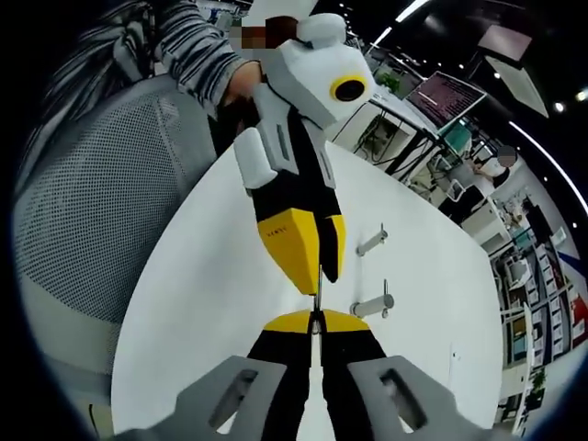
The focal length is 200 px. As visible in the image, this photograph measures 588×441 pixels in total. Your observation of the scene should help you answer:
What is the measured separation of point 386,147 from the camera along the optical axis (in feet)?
6.460

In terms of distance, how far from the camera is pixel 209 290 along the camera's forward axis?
19.2 cm

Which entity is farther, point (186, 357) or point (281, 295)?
point (281, 295)

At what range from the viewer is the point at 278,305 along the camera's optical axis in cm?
21.7

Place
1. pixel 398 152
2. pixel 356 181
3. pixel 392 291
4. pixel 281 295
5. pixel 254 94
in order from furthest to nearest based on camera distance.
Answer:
pixel 398 152, pixel 356 181, pixel 392 291, pixel 281 295, pixel 254 94

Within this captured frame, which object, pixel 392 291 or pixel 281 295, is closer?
pixel 281 295

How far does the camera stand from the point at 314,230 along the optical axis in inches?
4.27

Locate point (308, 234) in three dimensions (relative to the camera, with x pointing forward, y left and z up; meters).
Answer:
(0.104, -0.001, -0.005)

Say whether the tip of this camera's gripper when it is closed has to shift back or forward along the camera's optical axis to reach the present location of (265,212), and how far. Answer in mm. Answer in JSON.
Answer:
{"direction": "back", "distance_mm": 22}

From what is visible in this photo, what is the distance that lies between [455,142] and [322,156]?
1.774 metres

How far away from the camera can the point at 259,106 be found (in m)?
0.097

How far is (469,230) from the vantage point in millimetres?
2417

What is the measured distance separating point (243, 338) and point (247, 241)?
0.123 metres

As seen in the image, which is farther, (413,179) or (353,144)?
(413,179)

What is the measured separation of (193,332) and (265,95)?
8.86 inches

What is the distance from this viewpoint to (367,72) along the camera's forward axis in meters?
0.100

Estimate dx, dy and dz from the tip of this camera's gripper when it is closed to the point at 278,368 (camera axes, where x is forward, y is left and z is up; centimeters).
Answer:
(-7.4, 1.3, 1.4)

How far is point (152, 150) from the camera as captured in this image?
0.177 meters

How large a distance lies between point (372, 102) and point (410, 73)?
4.764 m

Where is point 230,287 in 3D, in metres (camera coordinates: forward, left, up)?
(0.205, 0.087, -0.072)

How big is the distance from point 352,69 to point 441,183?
244.9 centimetres

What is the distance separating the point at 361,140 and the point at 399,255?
2120 mm

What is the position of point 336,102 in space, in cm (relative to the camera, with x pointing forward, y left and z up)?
(12.2, -2.3, 9.1)

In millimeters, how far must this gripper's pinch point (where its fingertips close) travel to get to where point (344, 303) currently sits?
144

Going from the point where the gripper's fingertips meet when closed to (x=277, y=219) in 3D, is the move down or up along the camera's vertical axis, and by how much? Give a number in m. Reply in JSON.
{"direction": "up", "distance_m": 0.065}

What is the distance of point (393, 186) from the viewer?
1.636 feet

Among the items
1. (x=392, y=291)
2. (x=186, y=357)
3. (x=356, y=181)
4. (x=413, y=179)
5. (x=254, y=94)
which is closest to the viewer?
(x=254, y=94)
